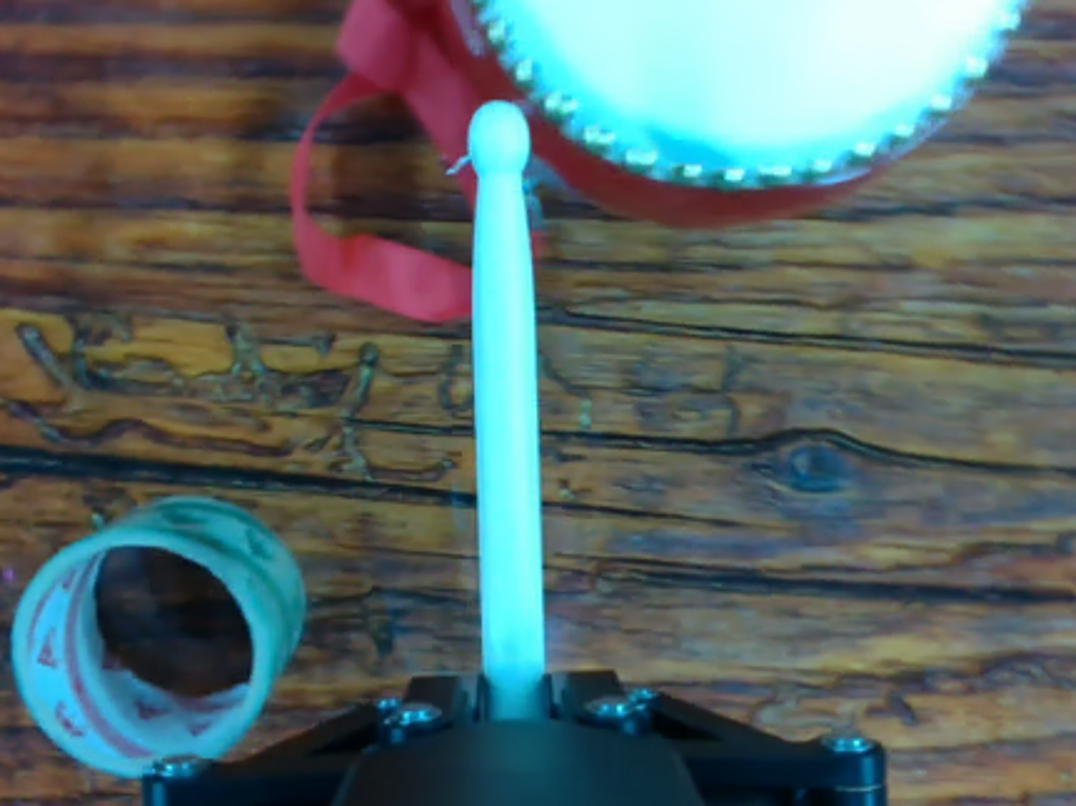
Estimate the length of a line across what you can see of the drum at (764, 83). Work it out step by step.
True size ≈ 14.5 cm
Edge pixels: (475, 83), (977, 83)
Size in the image = 977 - 475 = 502 px
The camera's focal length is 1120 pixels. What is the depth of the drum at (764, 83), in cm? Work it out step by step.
Depth = focal length · true size / size in the image = 1120 · 14.5 / 502 = 32.4 cm
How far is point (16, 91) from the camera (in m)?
0.421
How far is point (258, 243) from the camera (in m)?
0.428
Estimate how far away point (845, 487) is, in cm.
44.1
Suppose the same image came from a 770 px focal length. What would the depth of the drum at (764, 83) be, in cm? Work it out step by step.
Depth = focal length · true size / size in the image = 770 · 14.5 / 502 = 22.2 cm
